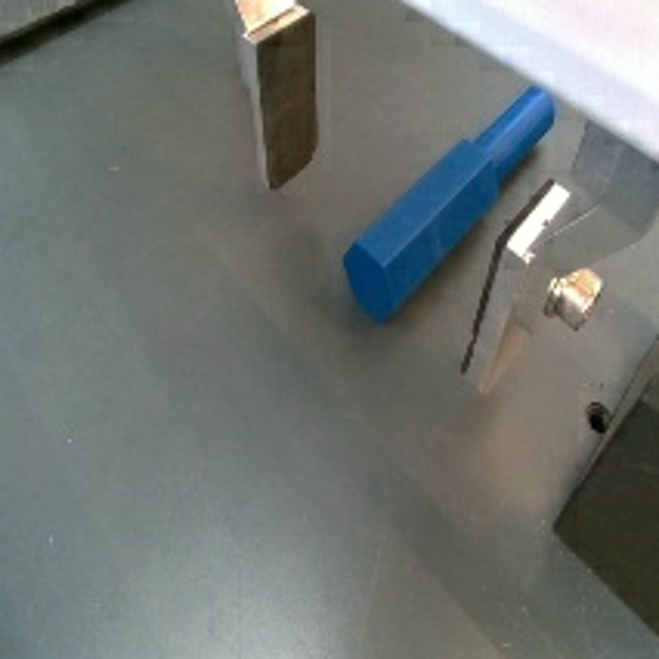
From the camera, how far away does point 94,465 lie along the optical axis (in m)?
0.136

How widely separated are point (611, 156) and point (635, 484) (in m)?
0.049

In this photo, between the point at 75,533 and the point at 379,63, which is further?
the point at 379,63

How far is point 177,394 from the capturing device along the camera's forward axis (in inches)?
5.73

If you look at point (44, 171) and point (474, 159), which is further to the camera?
point (44, 171)

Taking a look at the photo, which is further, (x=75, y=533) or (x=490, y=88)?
(x=490, y=88)

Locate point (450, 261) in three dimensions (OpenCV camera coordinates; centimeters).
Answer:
(4.2, -1.8, 16.7)

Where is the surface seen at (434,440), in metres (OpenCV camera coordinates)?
(0.030, 0.024, 0.136)

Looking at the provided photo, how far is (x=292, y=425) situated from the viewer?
140mm

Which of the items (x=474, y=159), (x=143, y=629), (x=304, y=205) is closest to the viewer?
(x=143, y=629)

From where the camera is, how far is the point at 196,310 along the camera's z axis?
0.161 metres

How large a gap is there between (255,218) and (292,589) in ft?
0.335

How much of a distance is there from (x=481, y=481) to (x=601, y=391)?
4.5cm

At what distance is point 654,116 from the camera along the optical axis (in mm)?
61

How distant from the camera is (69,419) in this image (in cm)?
14.3

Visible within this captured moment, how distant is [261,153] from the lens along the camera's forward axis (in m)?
0.167

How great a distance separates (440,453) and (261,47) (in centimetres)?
10.5

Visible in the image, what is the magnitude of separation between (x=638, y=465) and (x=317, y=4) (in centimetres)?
23.0

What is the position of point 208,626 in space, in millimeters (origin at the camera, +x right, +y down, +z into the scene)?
(-29, 53, 115)

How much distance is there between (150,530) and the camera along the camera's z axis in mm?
126

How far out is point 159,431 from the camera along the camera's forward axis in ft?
0.459

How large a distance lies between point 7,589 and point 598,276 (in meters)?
0.188

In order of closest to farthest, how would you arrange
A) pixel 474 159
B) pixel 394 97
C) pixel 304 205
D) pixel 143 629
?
pixel 143 629, pixel 474 159, pixel 304 205, pixel 394 97
